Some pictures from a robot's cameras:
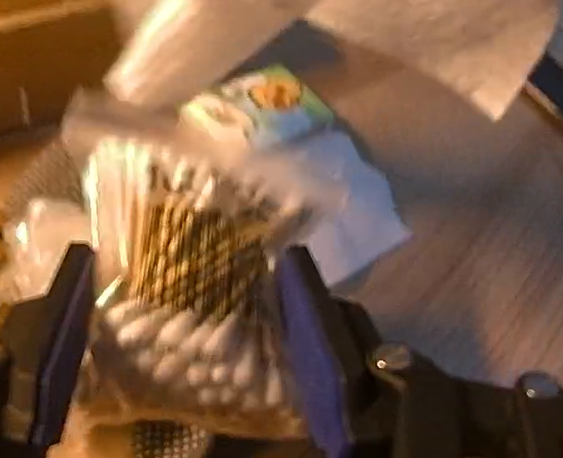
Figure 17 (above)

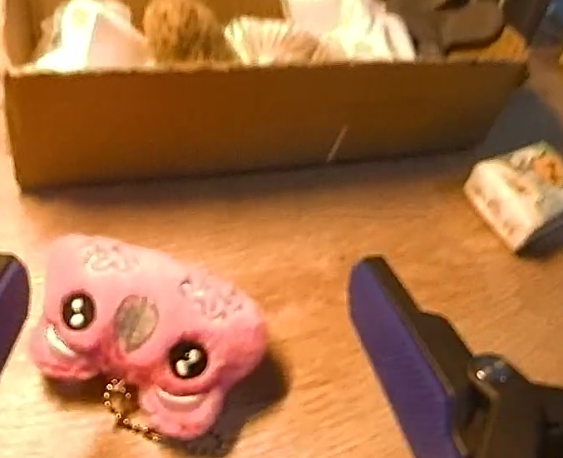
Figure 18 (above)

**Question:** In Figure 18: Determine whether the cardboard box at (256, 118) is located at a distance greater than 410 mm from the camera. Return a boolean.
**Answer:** false

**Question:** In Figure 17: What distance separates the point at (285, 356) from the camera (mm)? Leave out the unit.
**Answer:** 119

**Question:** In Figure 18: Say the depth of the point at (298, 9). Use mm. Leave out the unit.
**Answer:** 278

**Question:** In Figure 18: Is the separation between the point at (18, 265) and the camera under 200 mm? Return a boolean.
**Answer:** true

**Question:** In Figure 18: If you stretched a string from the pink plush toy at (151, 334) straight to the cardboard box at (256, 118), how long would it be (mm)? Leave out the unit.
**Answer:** 99

